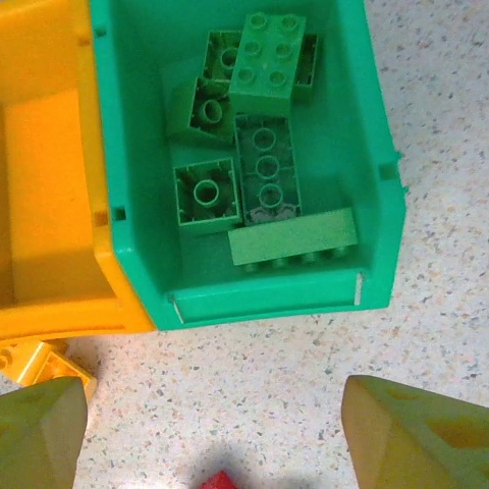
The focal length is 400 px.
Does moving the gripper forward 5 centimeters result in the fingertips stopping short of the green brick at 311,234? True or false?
True.
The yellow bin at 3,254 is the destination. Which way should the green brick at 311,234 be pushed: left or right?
left
